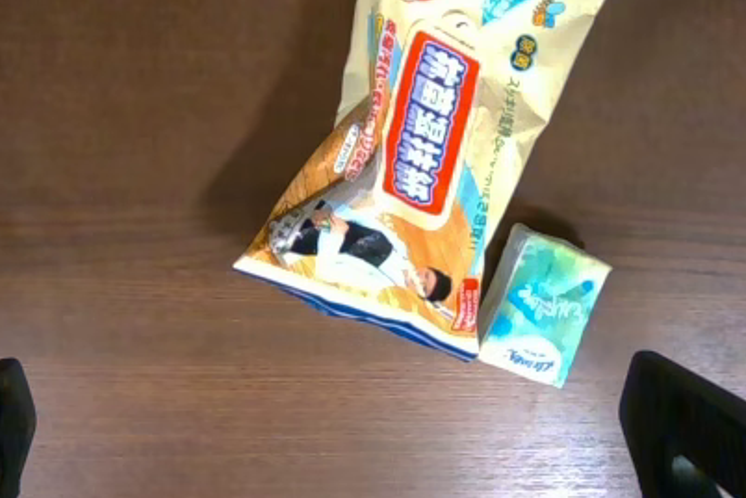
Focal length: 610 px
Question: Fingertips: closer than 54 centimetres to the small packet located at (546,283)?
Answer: Yep.

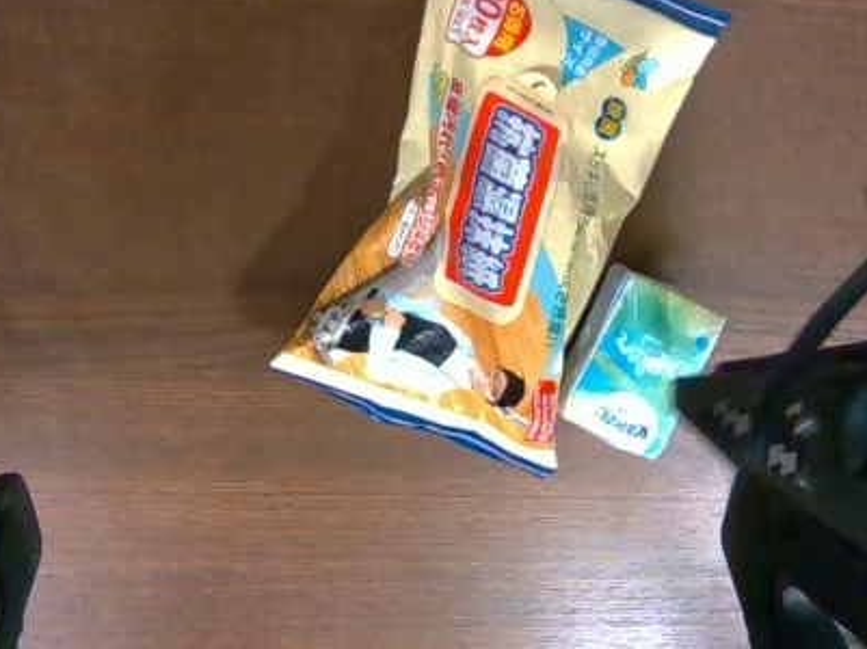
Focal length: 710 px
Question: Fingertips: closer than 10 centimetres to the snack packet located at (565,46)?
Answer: Nope.

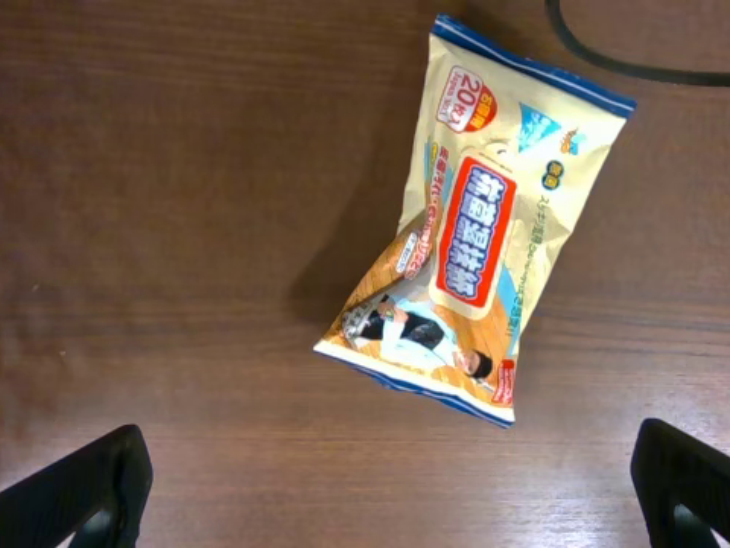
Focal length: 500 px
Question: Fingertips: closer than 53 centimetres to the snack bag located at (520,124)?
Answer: Yep.

